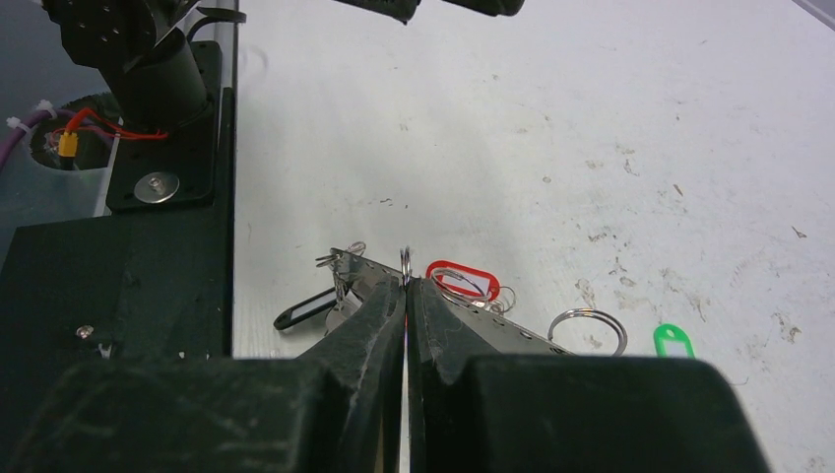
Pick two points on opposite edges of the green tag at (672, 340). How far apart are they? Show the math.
Real span: about 2.2 cm
Edges: (655, 340), (689, 341)
Span in pixels = sqrt((689 - 655)^2 + (341 - 340)^2) = 34 px
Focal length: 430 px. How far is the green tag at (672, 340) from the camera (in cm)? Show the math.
Distance from the camera = focal length * real span / span in pixels = 430 * 2.2 / 34 = 27.8 cm
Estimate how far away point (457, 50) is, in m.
0.441
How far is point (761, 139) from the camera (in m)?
0.392
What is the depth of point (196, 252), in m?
0.281
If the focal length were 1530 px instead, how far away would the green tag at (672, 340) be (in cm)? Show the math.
Distance from the camera = focal length * real span / span in pixels = 1530 * 2.2 / 34 = 99.0 cm
